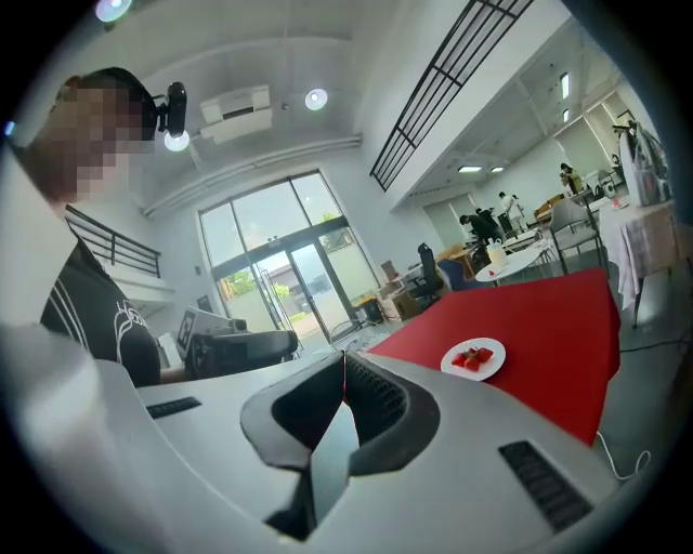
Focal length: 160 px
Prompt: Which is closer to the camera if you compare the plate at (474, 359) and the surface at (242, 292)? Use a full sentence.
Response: Between the plate at (474, 359) and the surface at (242, 292), the lens is nearest to the plate at (474, 359).

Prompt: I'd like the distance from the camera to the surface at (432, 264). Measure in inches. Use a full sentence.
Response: Seen from the camera, the surface at (432, 264) lies at a depth of 95.8 in.

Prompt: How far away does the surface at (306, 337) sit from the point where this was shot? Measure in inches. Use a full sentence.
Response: From the viewpoint of this photo, the surface at (306, 337) is 135.4 in away.

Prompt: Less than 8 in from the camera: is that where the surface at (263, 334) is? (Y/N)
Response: Y

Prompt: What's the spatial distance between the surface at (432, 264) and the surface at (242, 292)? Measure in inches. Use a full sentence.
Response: The distance separating the surface at (432, 264) and the surface at (242, 292) is roughly 148.8 in.

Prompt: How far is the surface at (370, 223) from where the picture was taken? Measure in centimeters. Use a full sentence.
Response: The surface at (370, 223) is at a depth of 391.6 cm.

